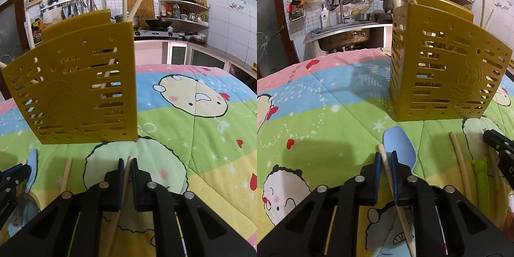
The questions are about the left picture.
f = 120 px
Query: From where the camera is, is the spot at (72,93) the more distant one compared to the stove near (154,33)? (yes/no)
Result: No.
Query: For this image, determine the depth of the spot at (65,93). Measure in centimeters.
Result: ~10.5 centimeters.
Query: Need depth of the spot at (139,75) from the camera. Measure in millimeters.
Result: ~264 millimeters.
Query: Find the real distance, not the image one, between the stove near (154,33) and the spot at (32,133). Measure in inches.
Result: ~51.0 inches.
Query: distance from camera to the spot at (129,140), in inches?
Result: ~6.1 inches.
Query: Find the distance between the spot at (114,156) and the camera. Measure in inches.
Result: ~5.5 inches.
